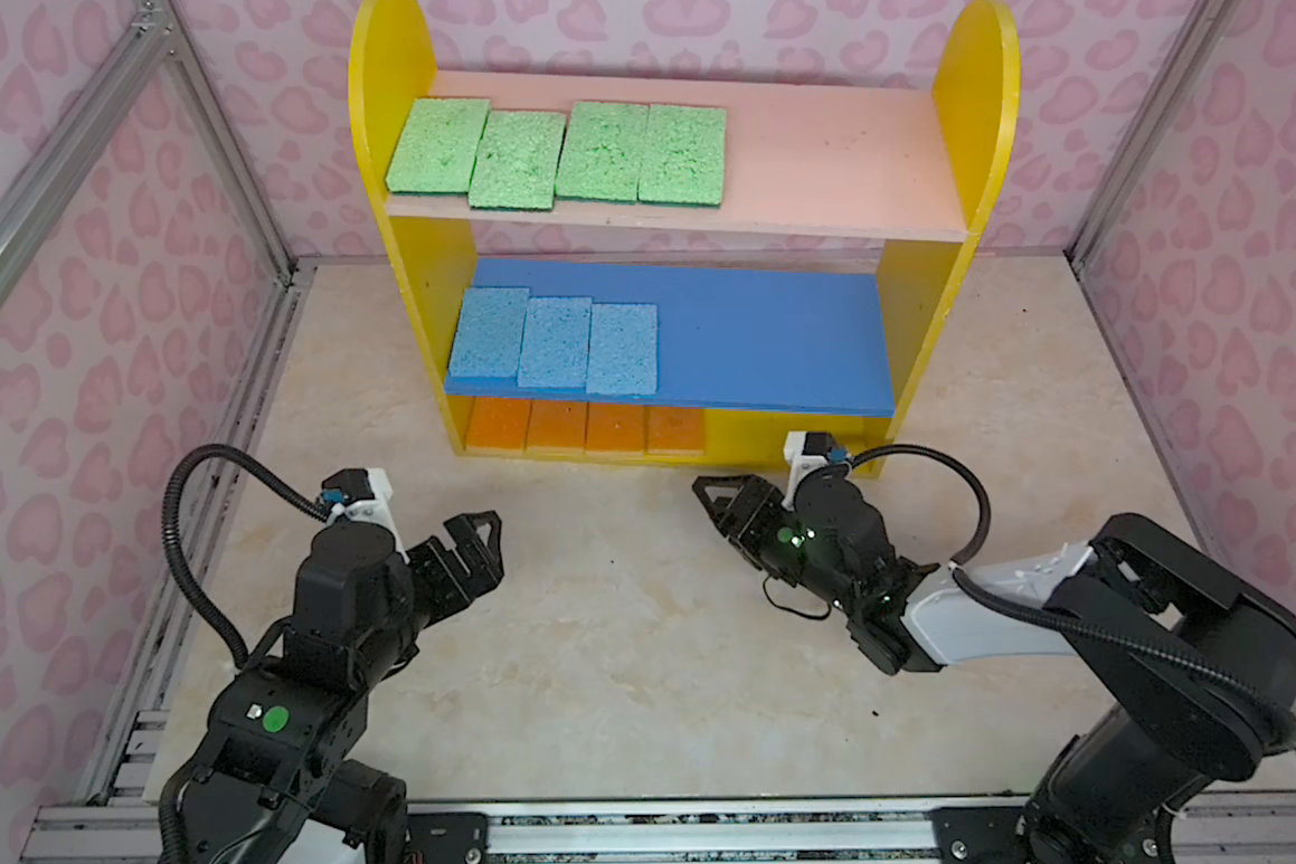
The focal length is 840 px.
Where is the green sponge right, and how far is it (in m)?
(603, 145), 0.726 m
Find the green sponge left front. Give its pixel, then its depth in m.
(437, 152), 0.718 m
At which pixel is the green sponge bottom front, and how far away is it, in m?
(514, 170), 0.708 m
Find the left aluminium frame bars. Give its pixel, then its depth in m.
(158, 17), 0.925 m
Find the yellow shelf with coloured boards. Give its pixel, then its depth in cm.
(500, 360), 91.9 cm
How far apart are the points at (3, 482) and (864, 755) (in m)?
0.836
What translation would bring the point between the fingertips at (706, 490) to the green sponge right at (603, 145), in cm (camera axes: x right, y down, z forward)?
-10.3, -33.1, -16.7
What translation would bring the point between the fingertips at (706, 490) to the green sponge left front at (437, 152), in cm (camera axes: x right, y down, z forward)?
-24.4, -32.3, -17.5
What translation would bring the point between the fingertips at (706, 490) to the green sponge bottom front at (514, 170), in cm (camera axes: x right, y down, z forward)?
-17.7, -30.6, -18.5
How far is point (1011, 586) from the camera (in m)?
0.567
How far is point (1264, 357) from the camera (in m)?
0.931
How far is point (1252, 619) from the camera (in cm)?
48.3
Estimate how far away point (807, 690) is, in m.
0.847
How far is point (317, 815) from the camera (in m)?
0.639
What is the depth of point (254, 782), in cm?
50.2
